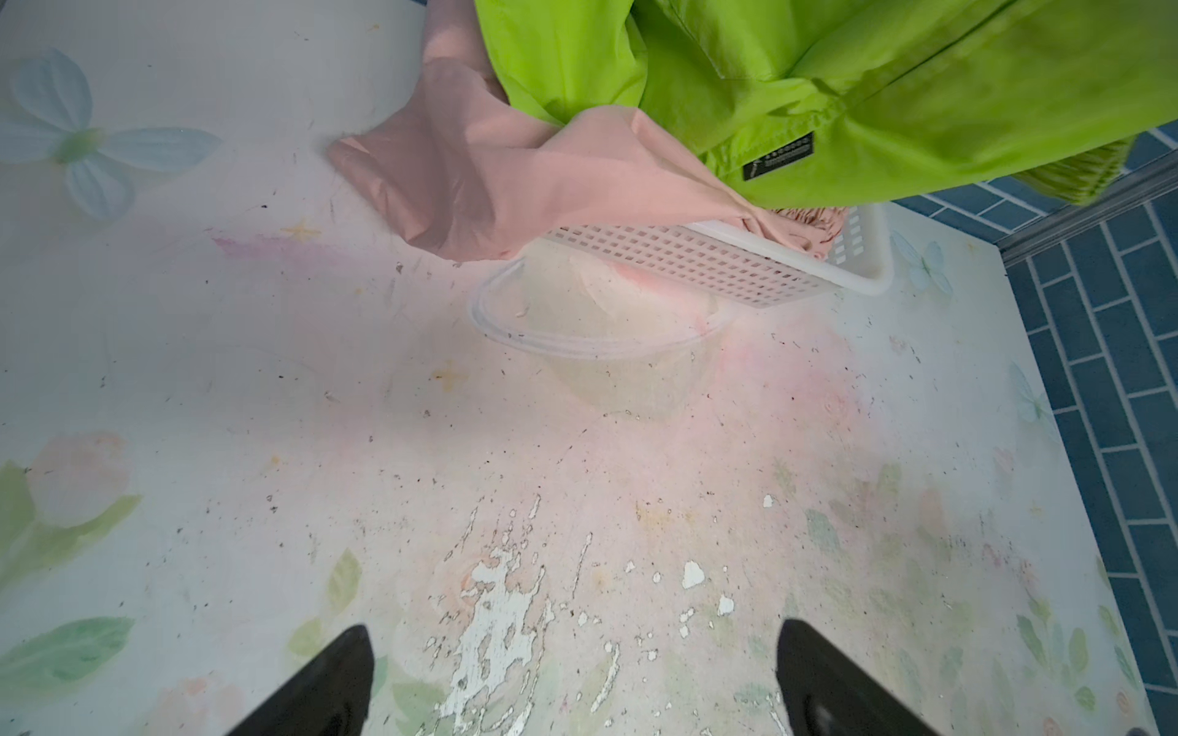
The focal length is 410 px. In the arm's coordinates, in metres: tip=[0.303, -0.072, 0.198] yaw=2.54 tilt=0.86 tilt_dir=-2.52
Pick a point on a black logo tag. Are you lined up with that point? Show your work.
Black logo tag: pixel (780, 157)
Where the gripper would land if lowered straight down: (456, 586)
Offset right in the image ≈ 0.164 m
Offset up in the image ≈ 0.242 m
Image right, in the arm's axes = (cos(yaw), sin(yaw)) = (cos(2.54), sin(2.54)) = (-0.824, 0.566)
Image up, in the arm's axes = (-sin(yaw), cos(yaw)) = (-0.566, -0.824)
Move = offset right * image right + offset up * image up = 0.164 * (-0.824, 0.566) + 0.242 * (-0.566, -0.824) = (-0.272, -0.107) m
New position = tip + move = (0.303, -0.072) + (-0.272, -0.107) = (0.031, -0.179) m
Distance to move = sqrt((-0.272)^2 + (-0.107)^2) = 0.292 m
Lined up (within 0.02 m)? 0.292 >= 0.02, so no
